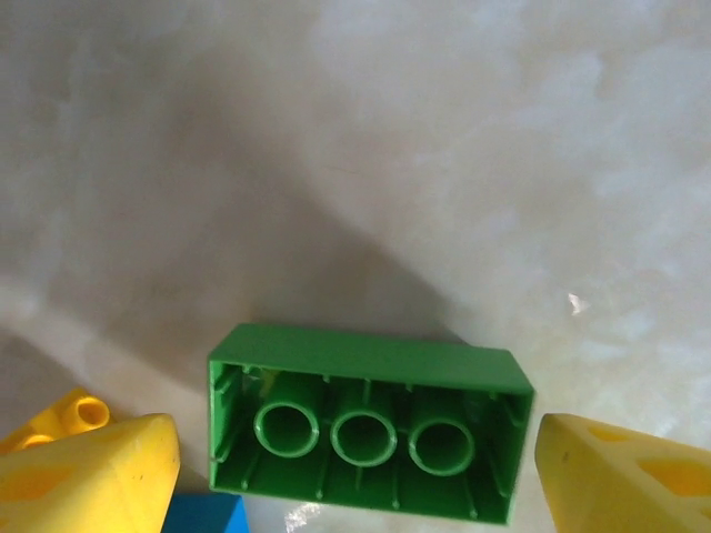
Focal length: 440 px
Question: How far left or right, up or down, and forward or back must the fingertips move to reach the green lego @ (367,426), in m? Reply in plain English.
Answer: To get to the green lego @ (367,426): 0.002 m to the right, 0.003 m up and 0.000 m back.

